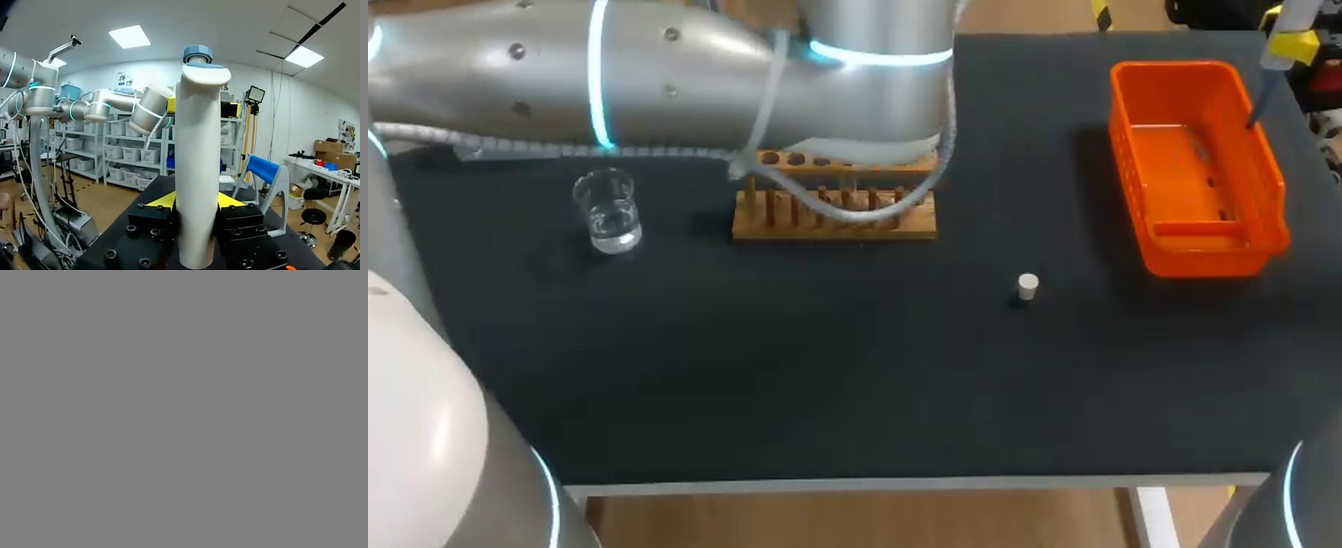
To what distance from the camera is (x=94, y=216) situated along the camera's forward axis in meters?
1.407

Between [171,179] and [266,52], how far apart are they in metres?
2.544

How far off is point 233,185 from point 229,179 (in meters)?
0.051

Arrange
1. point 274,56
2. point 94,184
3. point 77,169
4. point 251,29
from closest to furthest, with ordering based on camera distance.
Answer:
point 251,29, point 274,56, point 94,184, point 77,169

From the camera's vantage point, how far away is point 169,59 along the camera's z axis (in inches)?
110.08

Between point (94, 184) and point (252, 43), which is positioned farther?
point (94, 184)

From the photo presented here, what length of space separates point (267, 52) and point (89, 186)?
158.19 inches

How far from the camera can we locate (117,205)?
1779 mm

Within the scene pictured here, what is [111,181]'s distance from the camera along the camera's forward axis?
2.437 m

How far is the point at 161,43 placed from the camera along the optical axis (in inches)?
86.75

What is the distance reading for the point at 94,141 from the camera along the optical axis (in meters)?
2.990

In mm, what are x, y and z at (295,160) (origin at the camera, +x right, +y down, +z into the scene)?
(1953, 425, 1868)

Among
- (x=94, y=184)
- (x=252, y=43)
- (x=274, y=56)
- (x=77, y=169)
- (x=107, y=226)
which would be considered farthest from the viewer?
(x=77, y=169)

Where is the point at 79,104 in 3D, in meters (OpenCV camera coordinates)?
(-0.608, -0.185, 0.713)

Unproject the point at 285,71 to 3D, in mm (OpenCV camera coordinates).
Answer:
(2237, -1439, 2351)

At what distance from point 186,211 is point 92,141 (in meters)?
3.599

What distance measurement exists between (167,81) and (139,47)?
2.962ft

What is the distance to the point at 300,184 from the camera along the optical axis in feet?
6.707

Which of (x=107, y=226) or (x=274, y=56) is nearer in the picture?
(x=107, y=226)

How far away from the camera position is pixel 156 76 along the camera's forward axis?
2.830 m

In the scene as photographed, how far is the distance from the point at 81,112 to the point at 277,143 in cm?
314.3

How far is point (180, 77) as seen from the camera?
276.3cm
